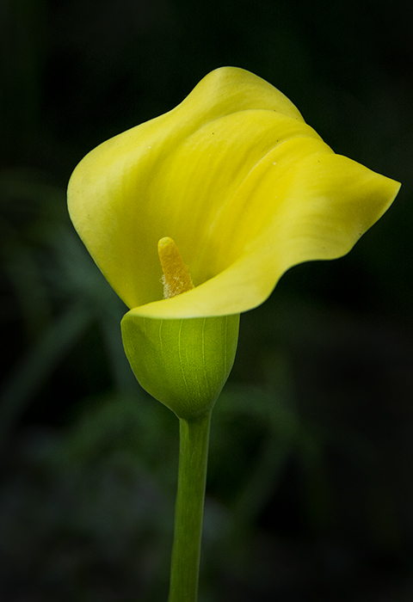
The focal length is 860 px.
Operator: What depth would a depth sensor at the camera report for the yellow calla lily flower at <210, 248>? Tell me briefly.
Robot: About 26.7 cm.
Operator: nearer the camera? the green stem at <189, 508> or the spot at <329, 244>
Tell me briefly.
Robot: Should be the spot at <329, 244>.
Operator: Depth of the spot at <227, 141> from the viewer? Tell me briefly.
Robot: Approximately 26.4 cm.
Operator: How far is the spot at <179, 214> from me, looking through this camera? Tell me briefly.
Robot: Its depth is about 27.0 cm.
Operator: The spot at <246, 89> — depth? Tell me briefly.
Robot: Depth: 27.2 cm.
